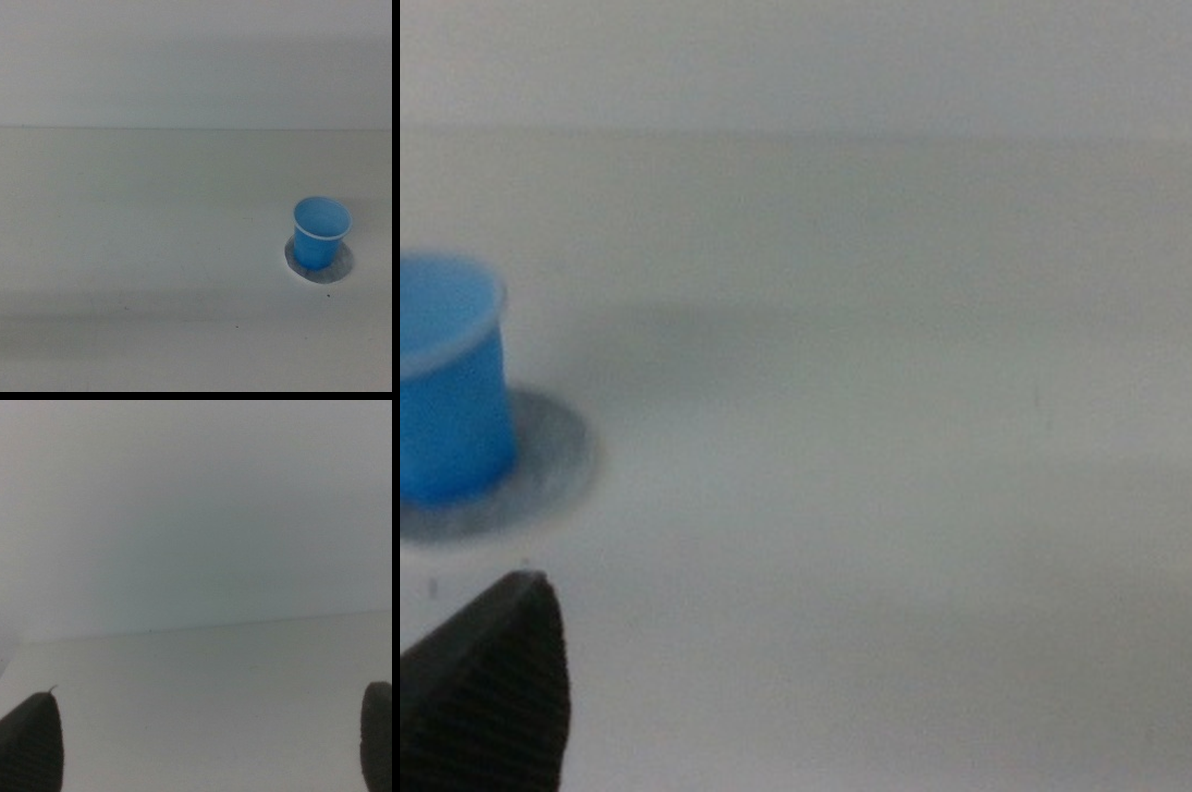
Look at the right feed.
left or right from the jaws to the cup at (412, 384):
Left.
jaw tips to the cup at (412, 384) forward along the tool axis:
21.1 centimetres.
